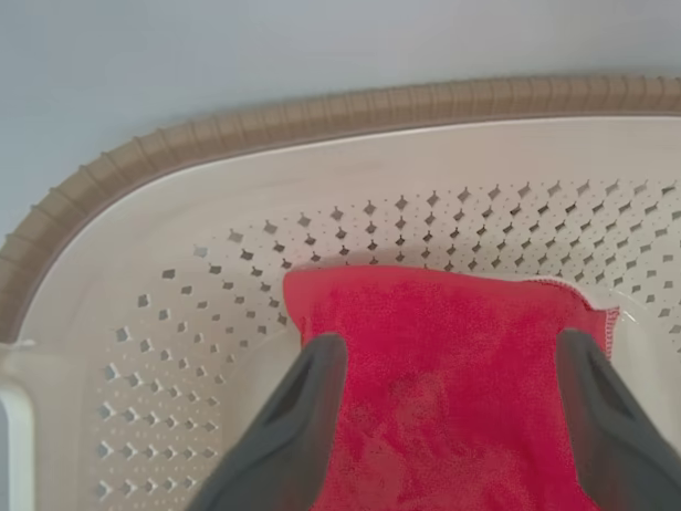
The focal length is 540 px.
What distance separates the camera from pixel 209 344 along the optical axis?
0.857 feet

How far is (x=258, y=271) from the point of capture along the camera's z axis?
0.262m

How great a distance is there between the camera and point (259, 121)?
19.7 centimetres

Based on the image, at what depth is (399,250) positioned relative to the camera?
0.268 metres

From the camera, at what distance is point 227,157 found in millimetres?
205
